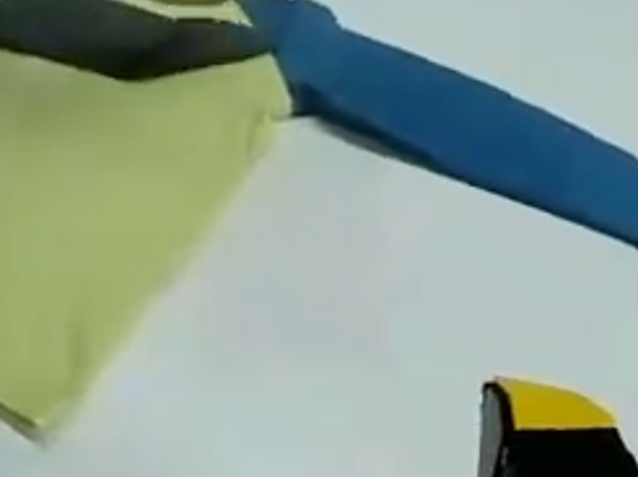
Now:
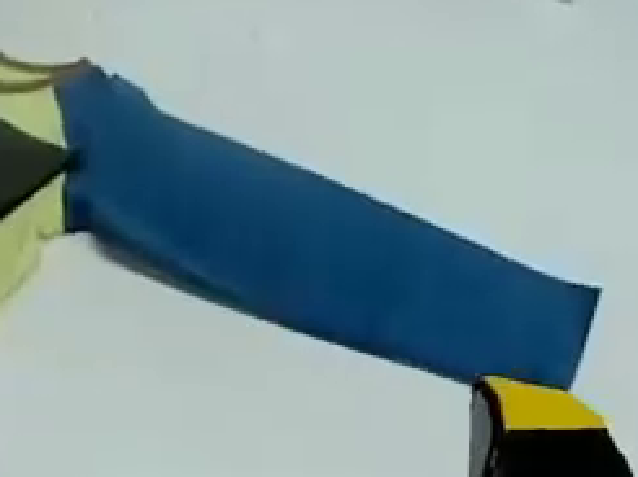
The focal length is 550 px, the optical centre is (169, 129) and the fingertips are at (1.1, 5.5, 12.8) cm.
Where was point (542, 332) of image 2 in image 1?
out of view
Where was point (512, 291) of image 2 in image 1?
out of view
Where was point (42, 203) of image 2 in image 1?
[263, 93]
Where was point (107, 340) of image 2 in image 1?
[358, 203]
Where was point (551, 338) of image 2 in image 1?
out of view
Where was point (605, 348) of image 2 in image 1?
out of view
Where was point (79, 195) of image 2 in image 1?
[301, 86]
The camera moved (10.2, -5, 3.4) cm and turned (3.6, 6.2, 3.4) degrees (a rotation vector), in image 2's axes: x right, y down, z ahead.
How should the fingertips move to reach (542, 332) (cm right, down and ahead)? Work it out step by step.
Same point in image 1: out of view, so can't triangulate
Depth ≈ 21.5 cm
Right of the camera ≈ 18.7 cm
Down from the camera ≈ 10.2 cm
Offset = (right, down, depth) - fingertips = (18.7, 10.2, 21.5) - (1.1, 5.5, 12.8) = (17.6, 4.7, 8.7) cm
Between the fingers? no
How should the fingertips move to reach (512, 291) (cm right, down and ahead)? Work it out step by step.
Same point in image 1: out of view, so can't triangulate
Depth ≈ 24.2 cm
Right of the camera ≈ 18.2 cm
Down from the camera ≈ 8.6 cm
Offset = (right, down, depth) - fingertips = (18.2, 8.6, 24.2) - (1.1, 5.5, 12.8) = (17.1, 3.1, 11.4) cm
Between the fingers? no
